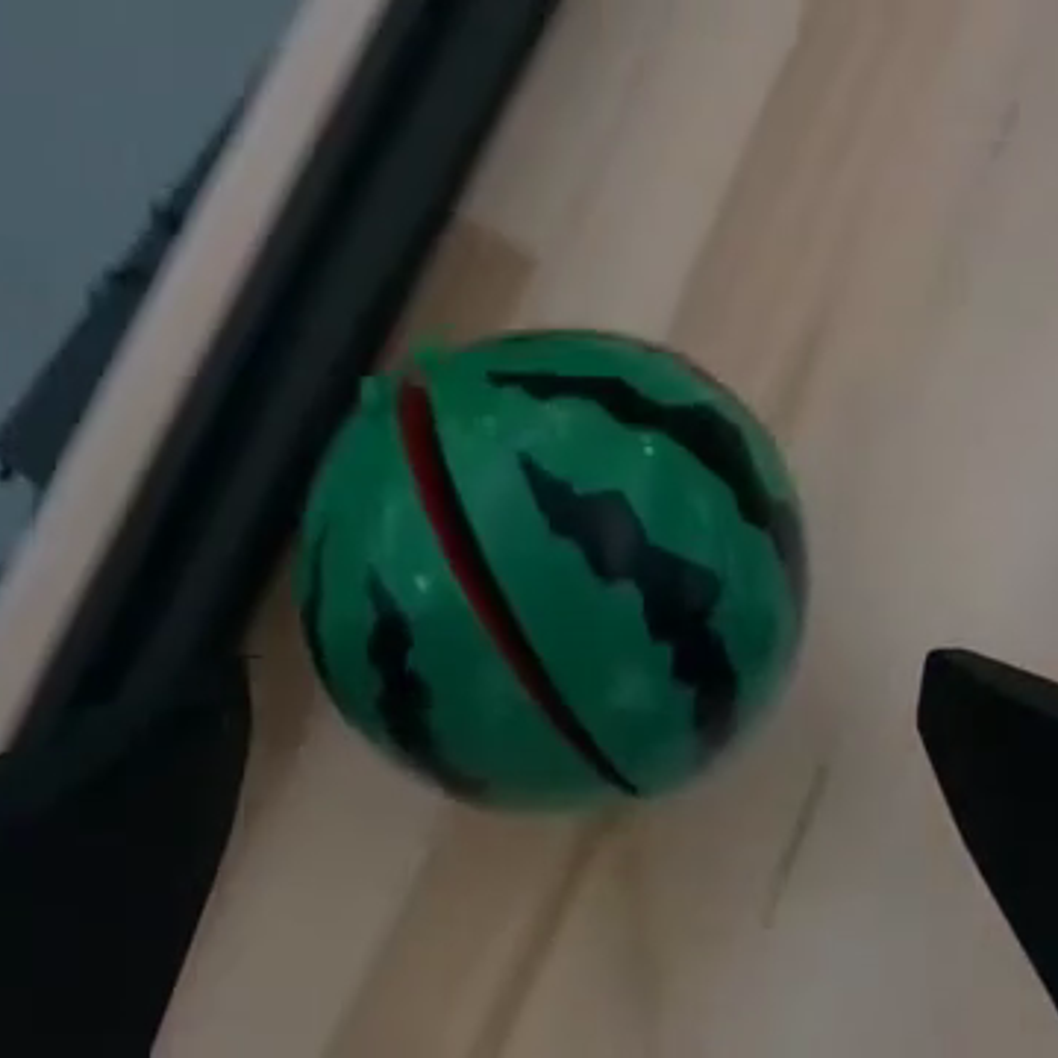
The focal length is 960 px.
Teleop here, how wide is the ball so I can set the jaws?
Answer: 5.8 centimetres
